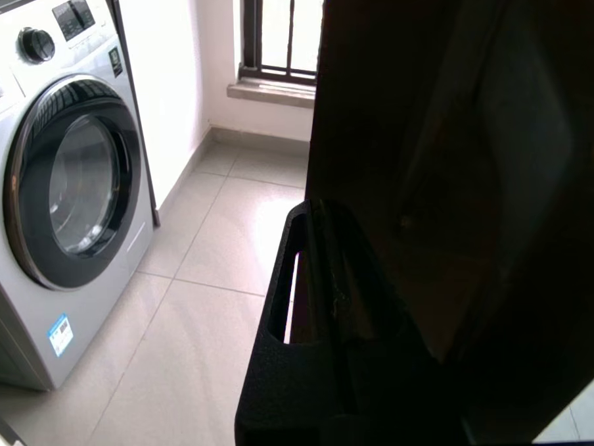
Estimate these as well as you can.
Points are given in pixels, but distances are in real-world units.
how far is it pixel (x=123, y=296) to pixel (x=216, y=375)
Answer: That's roughly 406 millimeters.
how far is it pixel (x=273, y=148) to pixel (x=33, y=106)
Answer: That's roughly 1139 millimeters.
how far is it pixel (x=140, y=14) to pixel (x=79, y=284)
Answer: That's roughly 750 millimeters.
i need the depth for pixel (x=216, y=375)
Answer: I'd say 1123 millimeters.
